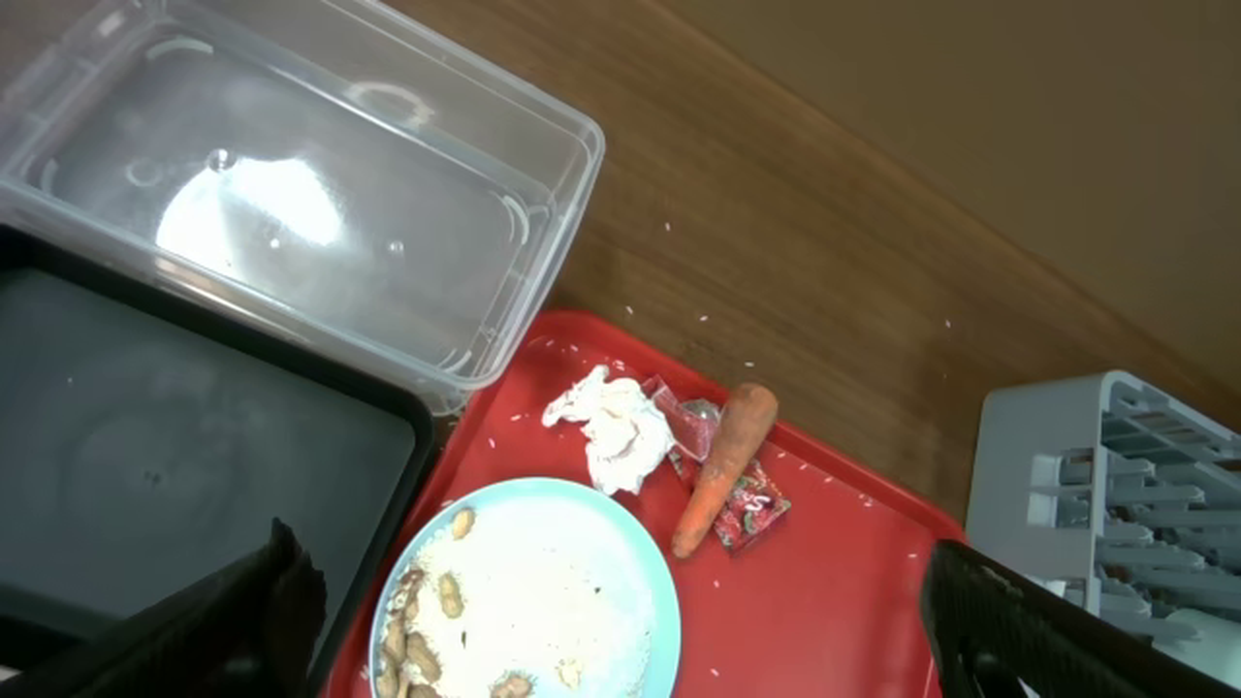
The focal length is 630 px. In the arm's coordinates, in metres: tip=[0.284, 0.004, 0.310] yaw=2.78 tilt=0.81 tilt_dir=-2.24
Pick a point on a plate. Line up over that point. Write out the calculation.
Plate: at (574, 516)
Going straight down, the gripper lands at: (458, 552)
Error right in the image ≈ 0.072 m
Error up in the image ≈ 0.023 m
Image right, in the arm's axes = (cos(yaw), sin(yaw)) = (cos(2.78), sin(2.78)) = (-0.935, 0.354)
Image up, in the arm's axes = (-sin(yaw), cos(yaw)) = (-0.354, -0.935)
Move = error right × image right + error up × image up = 0.072 × (-0.935, 0.354) + 0.023 × (-0.354, -0.935) = (-0.075, 0.004) m
Target = tip + move = (0.284, 0.004) + (-0.075, 0.004) = (0.209, 0.008) m
Distance to move = √((-0.075)² + 0.004²) = 0.075 m
Lined up before moving (within 0.02 m)? 0.075 ≥ 0.02, so no
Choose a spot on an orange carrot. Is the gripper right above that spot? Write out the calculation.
Orange carrot: at (751, 406)
Going straight down, the gripper lands at: (458, 552)
Error right in the image ≈ 0.184 m
Error up in the image ≈ 0.098 m
Image right, in the arm's axes = (cos(yaw), sin(yaw)) = (cos(2.78), sin(2.78)) = (-0.935, 0.354)
Image up, in the arm's axes = (-sin(yaw), cos(yaw)) = (-0.354, -0.935)
Move = error right × image right + error up × image up = 0.184 × (-0.935, 0.354) + 0.098 × (-0.354, -0.935) = (-0.207, -0.026) m
Target = tip + move = (0.284, 0.004) + (-0.207, -0.026) = (0.077, -0.022) m
Distance to move = √((-0.207)² + (-0.026)²) = 0.209 m
Lined up (within 0.02 m)? 0.209 ≥ 0.02, so no
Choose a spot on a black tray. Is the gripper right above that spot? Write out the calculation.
Black tray: at (190, 429)
Going straight down, the gripper lands at: (458, 552)
Error right in the image ≈ -0.156 m
Error up in the image ≈ 0.066 m
Image right, in the arm's axes = (cos(yaw), sin(yaw)) = (cos(2.78), sin(2.78)) = (-0.935, 0.354)
Image up, in the arm's axes = (-sin(yaw), cos(yaw)) = (-0.354, -0.935)
Move = error right × image right + error up × image up = -0.156 × (-0.935, 0.354) + 0.066 × (-0.354, -0.935) = (0.122, -0.117) m
Target = tip + move = (0.284, 0.004) + (0.122, -0.117) = (0.406, -0.113) m
Distance to move = √(0.122² + (-0.117)²) = 0.169 m
Lined up (within 0.02 m)? 0.169 ≥ 0.02, so no
